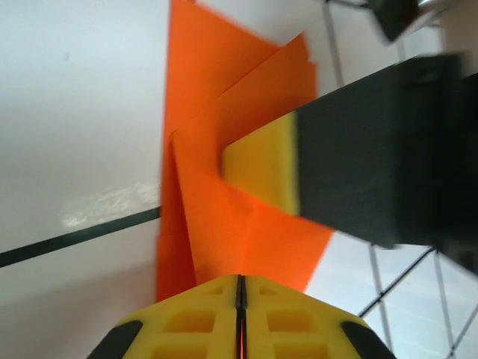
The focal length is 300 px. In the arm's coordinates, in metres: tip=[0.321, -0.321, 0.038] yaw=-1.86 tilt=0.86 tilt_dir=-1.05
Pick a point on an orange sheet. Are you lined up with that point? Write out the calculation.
Orange sheet: pixel (233, 82)
Going straight down, the gripper lands at: (195, 274)
Error right in the picture ≈ 0.017 m
Error up in the picture ≈ 0.083 m
Picture right, in the arm's axes = (cos(yaw), sin(yaw)) = (cos(-1.86), sin(-1.86)) = (-0.285, -0.958)
Picture up, in the arm's axes = (-sin(yaw), cos(yaw)) = (0.958, -0.285)
Move = error right · picture right + error up · picture up = 0.017 · (-0.285, -0.958) + 0.083 · (0.958, -0.285) = (0.075, -0.040) m
New position = tip + move = (0.321, -0.321) + (0.075, -0.040) = (0.396, -0.361) m
Length of the move = √(0.075² + (-0.040)²) = 0.085 m
Lined up (within 0.02 m)? 0.085 ≥ 0.02, so no
